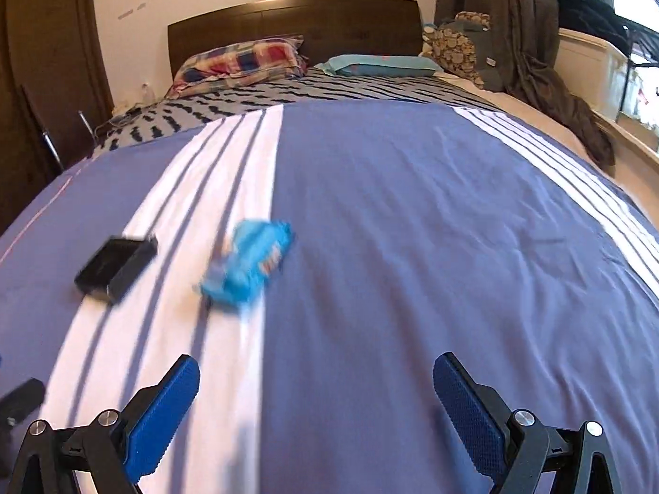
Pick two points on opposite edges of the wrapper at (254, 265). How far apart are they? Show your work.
Physical size: about 3.6 cm
Endpoints: (230, 250), (269, 275)
Size in the image = sqrt((269 - 230)^2 + (275 - 250)^2) = 46 px
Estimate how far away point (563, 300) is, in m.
0.18
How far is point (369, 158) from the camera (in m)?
0.37
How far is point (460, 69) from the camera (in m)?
1.03
